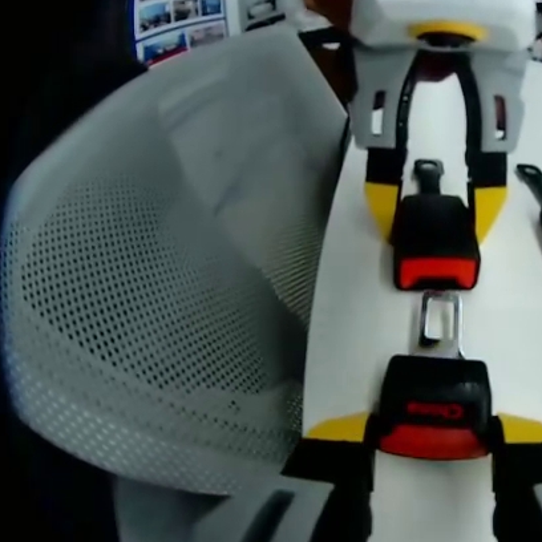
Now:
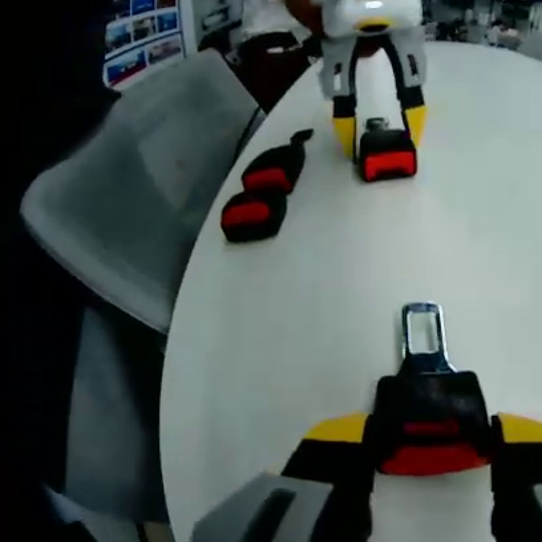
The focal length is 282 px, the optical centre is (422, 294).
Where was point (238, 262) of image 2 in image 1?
hidden
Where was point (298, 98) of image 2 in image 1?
hidden
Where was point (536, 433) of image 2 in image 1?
on the gripper
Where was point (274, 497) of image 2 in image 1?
on the gripper
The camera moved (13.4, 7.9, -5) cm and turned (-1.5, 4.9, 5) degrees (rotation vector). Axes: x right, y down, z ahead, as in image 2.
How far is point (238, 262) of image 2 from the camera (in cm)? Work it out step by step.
In image 1: hidden, so can't triangulate
Depth ≈ 18.2 cm
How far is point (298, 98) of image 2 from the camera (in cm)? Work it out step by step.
In image 1: hidden, so can't triangulate
Depth ≈ 42.4 cm
